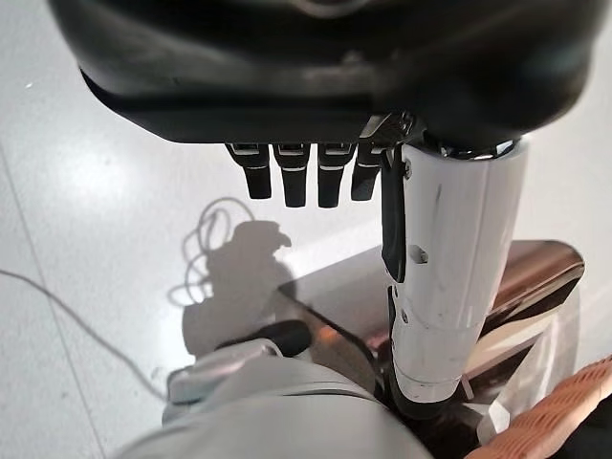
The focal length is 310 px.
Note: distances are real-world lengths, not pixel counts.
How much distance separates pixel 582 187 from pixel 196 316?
0.994m

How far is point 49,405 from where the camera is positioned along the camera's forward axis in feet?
1.574

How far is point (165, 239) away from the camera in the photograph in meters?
0.548

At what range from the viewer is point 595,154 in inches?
33.48

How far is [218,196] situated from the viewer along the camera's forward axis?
22.88 inches

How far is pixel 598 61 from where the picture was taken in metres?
0.896

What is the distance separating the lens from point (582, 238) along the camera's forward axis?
31.73 inches

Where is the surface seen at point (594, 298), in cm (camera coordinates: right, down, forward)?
(71.9, 18.7, 79.7)

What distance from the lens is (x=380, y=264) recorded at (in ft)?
2.096

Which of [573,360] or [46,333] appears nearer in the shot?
[46,333]

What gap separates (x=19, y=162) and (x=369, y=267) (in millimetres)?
639

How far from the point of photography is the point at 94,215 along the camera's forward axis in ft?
1.728

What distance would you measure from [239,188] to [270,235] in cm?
10.6

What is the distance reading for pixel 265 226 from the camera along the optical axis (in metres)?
0.594

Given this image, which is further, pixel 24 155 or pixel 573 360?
pixel 573 360

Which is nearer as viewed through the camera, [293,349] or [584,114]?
[293,349]

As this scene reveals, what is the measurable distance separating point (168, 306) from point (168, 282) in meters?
0.040

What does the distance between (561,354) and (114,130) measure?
109.1 centimetres

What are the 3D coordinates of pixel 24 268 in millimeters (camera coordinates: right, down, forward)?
(-460, 67, 493)

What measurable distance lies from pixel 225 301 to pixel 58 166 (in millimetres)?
360

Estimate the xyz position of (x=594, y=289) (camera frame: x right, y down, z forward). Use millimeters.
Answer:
(721, 163, 800)
